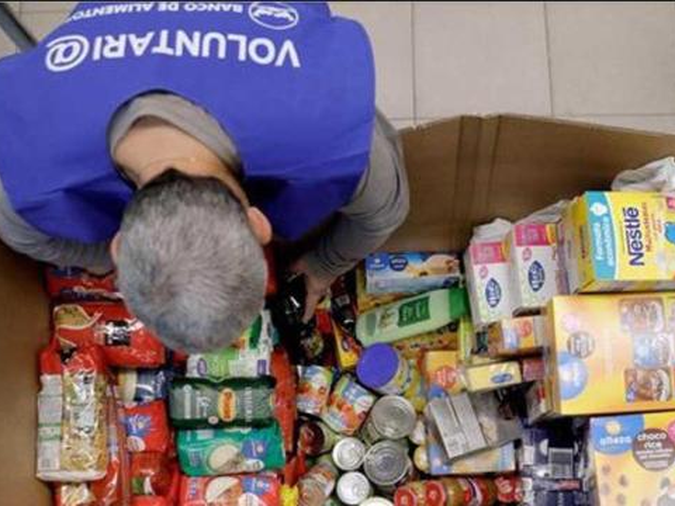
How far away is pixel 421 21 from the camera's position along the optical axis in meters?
2.18

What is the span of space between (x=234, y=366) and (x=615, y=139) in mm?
778

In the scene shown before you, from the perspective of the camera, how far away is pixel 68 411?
1.51 meters

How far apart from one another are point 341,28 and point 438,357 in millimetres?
839

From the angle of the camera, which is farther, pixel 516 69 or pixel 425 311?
pixel 516 69

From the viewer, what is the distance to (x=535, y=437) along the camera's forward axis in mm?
1610

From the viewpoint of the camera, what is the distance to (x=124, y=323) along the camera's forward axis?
1.59 meters

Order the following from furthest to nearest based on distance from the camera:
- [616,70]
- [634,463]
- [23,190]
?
[616,70] > [634,463] > [23,190]

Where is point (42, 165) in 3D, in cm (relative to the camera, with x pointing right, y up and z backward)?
(-35, 10, -107)

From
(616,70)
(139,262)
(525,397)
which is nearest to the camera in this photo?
(139,262)

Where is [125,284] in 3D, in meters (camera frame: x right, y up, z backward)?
(-0.23, -0.03, -0.96)

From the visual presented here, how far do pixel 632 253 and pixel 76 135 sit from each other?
869 millimetres

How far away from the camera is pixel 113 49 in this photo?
1.04 meters

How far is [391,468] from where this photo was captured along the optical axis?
1.66m

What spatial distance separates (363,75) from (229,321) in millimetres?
344

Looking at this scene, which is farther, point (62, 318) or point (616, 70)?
point (616, 70)

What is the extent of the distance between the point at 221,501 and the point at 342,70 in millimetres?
873

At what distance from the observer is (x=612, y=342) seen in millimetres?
1432

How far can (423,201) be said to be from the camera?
163cm

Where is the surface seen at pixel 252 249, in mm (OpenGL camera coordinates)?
(-89, 4, -930)

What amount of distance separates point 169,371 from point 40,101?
2.38ft

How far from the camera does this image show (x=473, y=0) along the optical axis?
220 centimetres
